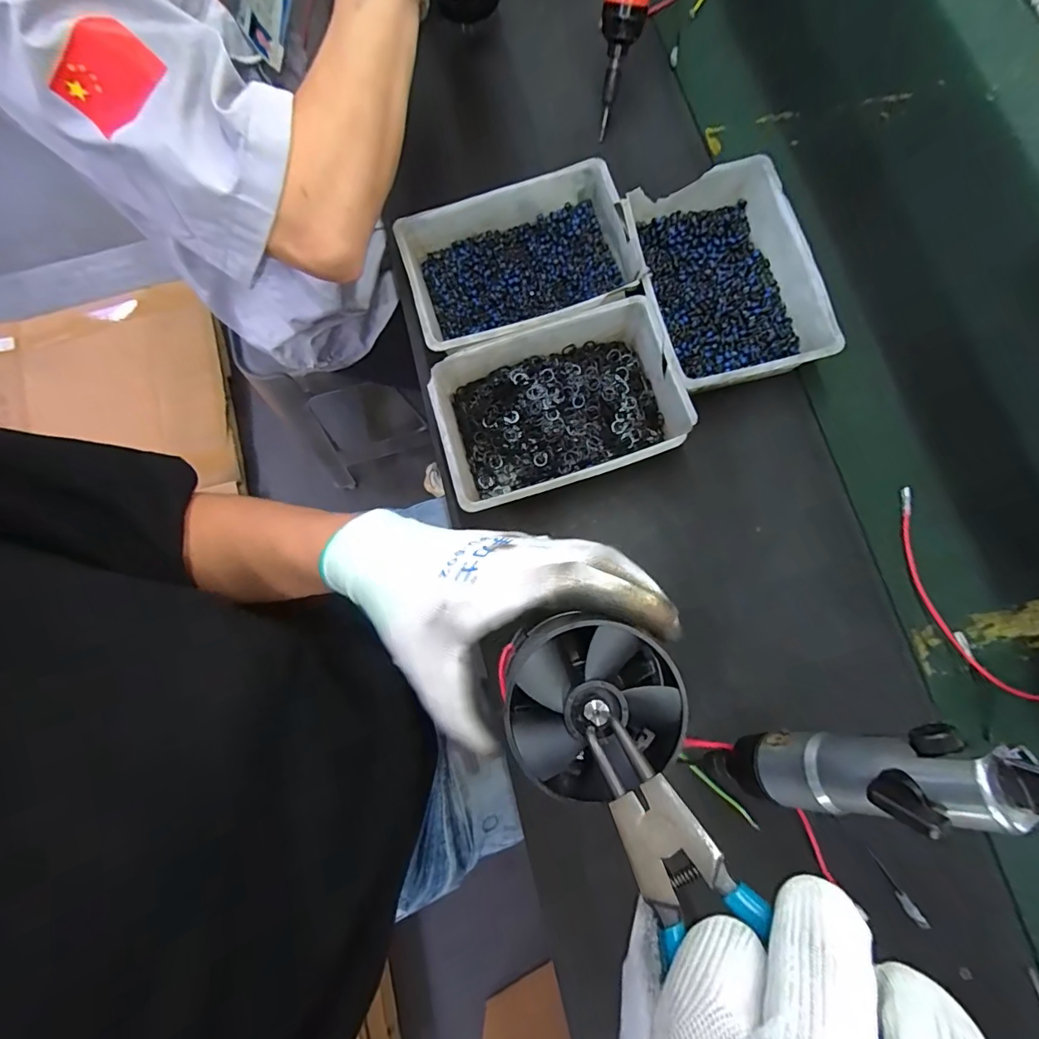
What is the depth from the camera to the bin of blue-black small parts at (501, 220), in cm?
45.5
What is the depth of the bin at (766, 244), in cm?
44.0
